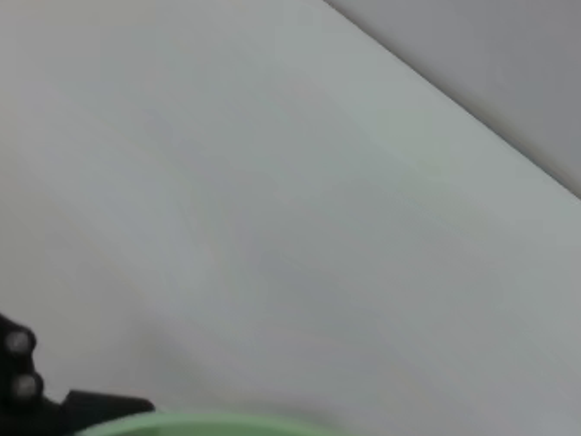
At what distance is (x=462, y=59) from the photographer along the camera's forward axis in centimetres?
57.3

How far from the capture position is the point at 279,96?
1.991ft

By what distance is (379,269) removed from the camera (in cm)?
51.2

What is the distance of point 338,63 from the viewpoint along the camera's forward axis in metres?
0.623

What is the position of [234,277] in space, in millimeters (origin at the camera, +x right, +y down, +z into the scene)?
(-27, 29, 518)

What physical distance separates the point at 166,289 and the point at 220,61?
0.571ft

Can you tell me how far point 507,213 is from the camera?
1.731ft

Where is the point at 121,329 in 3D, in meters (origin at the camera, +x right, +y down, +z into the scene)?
(-0.078, 0.052, 0.504)

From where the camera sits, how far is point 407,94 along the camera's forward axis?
0.597 metres

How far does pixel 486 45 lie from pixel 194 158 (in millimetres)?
170

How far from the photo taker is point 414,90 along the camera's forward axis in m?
0.598

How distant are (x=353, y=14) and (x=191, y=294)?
0.231 meters

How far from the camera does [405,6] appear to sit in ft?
1.948

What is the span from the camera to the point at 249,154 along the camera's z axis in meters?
0.576

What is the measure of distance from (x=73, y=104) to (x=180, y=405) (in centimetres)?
22.1

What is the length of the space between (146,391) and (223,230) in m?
0.097

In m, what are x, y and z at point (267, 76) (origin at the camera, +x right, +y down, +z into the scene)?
(-0.014, -0.084, 0.620)

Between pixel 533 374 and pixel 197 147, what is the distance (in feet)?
0.746
